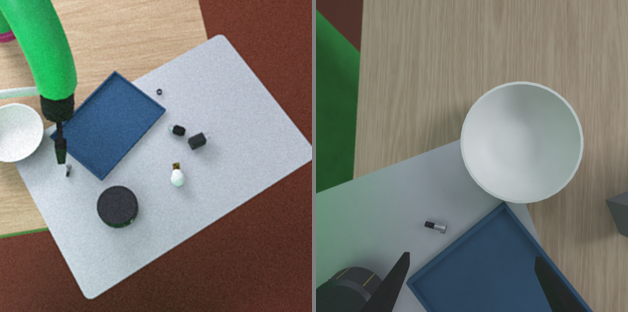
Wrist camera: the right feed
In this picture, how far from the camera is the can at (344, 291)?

about 21.2 cm

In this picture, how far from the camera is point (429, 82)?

about 25.9 cm

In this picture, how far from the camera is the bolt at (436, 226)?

about 23.9 cm

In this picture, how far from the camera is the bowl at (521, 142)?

about 24.9 cm

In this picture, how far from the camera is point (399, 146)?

about 25.5 cm

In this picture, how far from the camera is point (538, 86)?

about 21.8 cm

